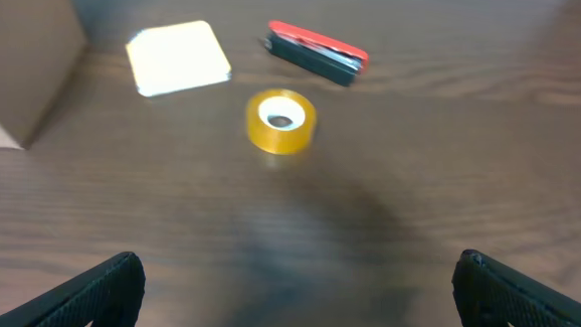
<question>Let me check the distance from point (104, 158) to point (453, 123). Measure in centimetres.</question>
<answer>Around 29 centimetres, point to point.</answer>
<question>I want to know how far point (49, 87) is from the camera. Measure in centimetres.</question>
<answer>Its depth is about 26 centimetres.</answer>
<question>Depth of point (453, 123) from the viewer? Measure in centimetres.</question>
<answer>Point (453, 123) sits about 29 centimetres away.</answer>
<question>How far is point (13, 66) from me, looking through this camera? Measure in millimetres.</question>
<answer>Point (13, 66) sits about 216 millimetres away.</answer>
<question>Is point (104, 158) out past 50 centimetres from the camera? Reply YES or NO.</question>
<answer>NO</answer>
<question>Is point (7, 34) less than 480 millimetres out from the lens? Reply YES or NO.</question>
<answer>YES</answer>
